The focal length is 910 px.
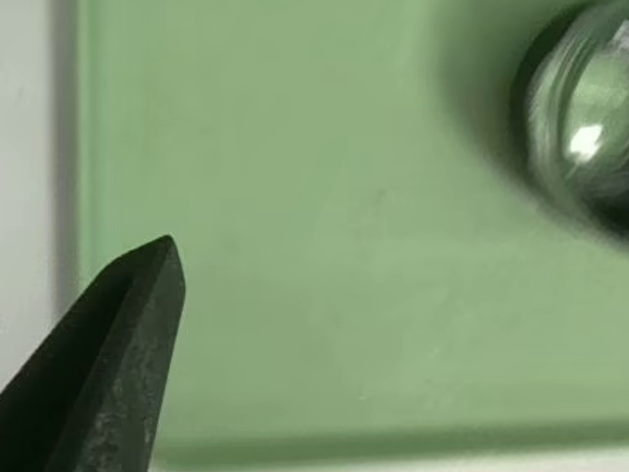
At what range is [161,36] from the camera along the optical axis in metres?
0.269

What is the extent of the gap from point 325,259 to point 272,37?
2.71 inches

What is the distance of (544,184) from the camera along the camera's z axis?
0.260m

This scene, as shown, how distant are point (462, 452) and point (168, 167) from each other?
0.446 ft

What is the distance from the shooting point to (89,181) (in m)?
0.273

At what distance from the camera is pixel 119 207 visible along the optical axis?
27.5cm

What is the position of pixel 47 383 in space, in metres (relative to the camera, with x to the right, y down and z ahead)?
(-0.027, 0.015, 0.096)

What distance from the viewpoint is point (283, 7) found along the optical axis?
0.273 m

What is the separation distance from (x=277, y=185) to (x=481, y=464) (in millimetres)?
125

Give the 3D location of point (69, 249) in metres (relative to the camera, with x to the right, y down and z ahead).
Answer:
(-0.070, 0.004, 0.279)

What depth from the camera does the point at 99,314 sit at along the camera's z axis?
108mm

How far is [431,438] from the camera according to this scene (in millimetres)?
307

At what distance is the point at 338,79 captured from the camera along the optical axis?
11.02 inches

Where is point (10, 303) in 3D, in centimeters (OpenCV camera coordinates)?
(-8.8, 2.0, 27.9)

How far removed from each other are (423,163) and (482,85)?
0.031 m

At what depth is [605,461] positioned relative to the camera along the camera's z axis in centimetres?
33.0

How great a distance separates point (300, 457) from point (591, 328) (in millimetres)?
111
